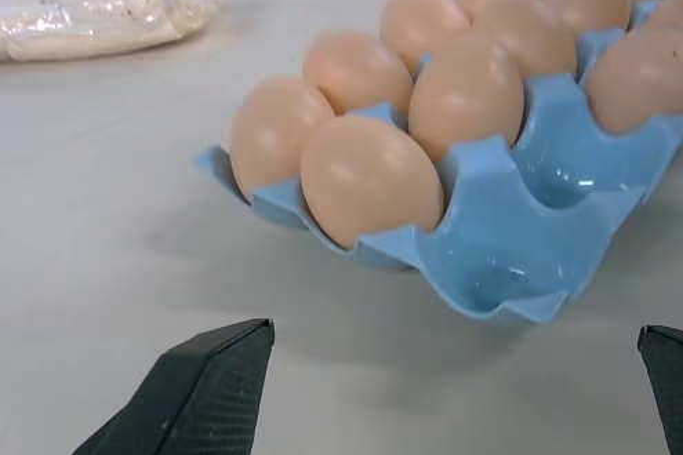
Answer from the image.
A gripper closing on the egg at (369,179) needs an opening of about 38 millimeters.
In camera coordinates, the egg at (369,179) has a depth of 154 millimeters.
